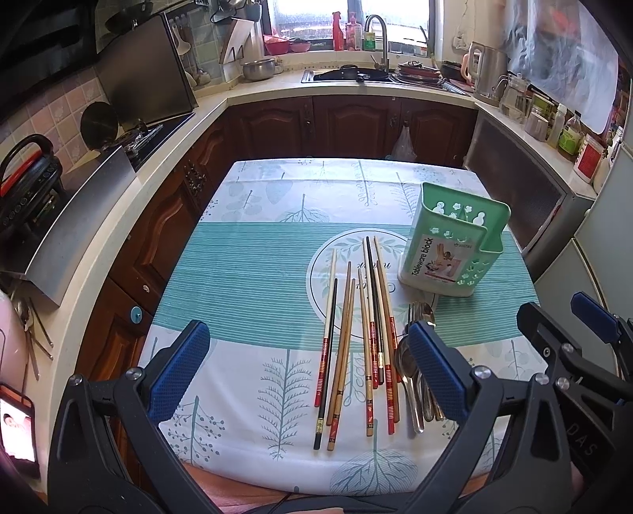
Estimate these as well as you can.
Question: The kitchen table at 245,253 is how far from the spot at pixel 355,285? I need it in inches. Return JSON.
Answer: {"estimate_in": 8.2}

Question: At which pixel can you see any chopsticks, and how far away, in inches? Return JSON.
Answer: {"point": [365, 340], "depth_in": 12.8}

